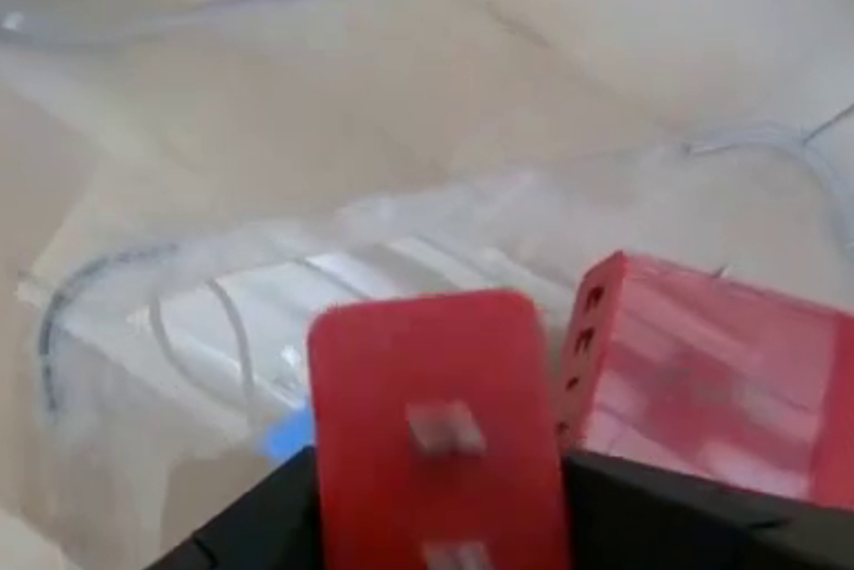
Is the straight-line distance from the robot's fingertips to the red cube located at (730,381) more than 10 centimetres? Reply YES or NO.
NO
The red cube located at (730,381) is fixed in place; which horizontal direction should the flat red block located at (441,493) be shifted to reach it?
Right
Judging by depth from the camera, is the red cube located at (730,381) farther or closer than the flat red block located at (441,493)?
Farther
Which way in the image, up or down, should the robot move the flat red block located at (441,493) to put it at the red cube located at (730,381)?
Up
